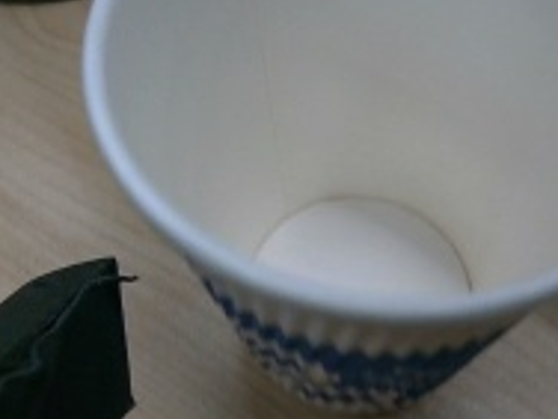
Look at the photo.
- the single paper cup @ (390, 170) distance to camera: 158 millimetres
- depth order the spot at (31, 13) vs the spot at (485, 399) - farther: The spot at (31, 13)
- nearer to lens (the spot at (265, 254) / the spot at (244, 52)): The spot at (244, 52)
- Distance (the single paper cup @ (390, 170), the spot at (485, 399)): 60 millimetres
